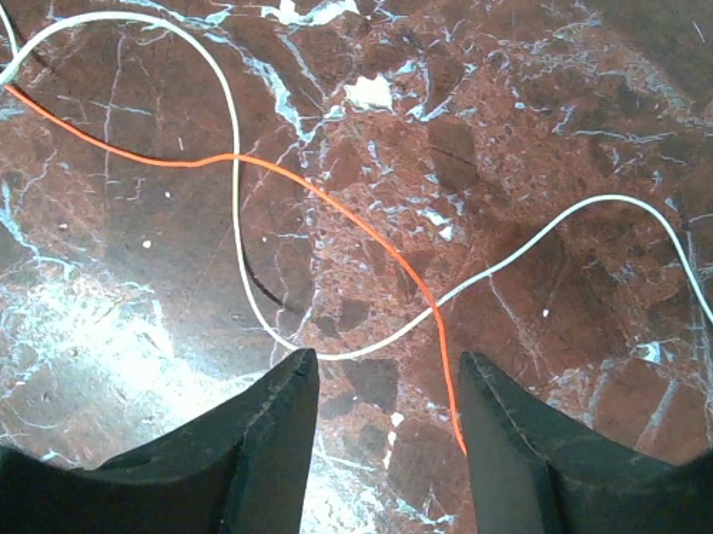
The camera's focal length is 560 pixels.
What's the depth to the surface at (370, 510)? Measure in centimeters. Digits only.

26

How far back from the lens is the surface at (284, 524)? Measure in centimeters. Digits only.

10

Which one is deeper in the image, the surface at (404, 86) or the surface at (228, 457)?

surface at (404, 86)

